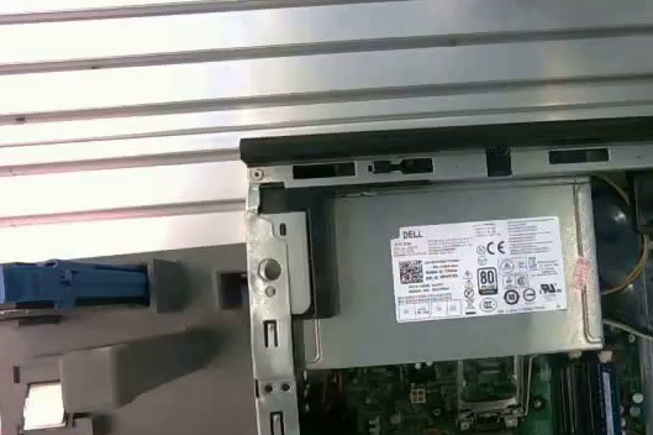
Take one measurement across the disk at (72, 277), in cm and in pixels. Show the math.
Actual span ~ 2.4 cm
Edges: (72, 261), (72, 308)
Span in the image = 308 - 261 = 47 px
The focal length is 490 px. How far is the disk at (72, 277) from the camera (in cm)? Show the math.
Depth = focal length * actual span / span in the image = 490 * 2.4 / 47 = 25.0 cm
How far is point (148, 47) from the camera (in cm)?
38.4
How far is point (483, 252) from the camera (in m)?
0.22
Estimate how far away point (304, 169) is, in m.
0.21
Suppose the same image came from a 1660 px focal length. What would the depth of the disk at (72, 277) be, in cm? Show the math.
Depth = focal length * actual span / span in the image = 1660 * 2.4 / 47 = 84.8 cm
